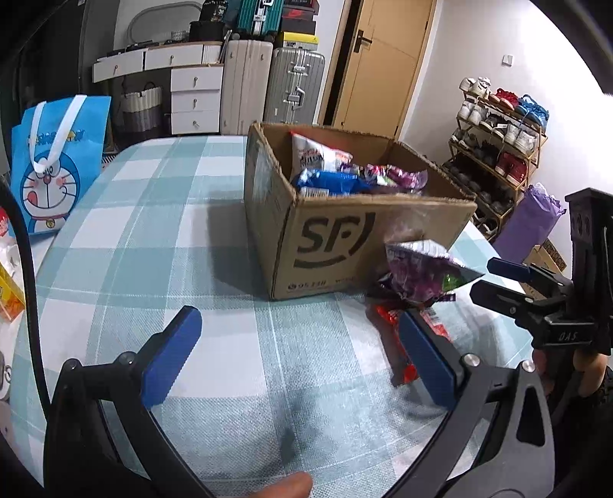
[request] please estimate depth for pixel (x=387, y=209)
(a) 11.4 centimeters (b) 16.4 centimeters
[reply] (b)
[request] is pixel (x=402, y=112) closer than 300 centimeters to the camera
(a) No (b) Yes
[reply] (b)
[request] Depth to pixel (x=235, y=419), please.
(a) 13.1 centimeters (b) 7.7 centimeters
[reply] (a)
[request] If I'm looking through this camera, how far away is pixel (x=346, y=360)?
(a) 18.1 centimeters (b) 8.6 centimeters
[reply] (a)
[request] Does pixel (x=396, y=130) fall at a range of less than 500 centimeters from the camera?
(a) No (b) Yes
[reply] (b)
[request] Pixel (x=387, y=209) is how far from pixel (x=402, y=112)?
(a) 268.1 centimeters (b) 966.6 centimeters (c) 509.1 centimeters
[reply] (a)
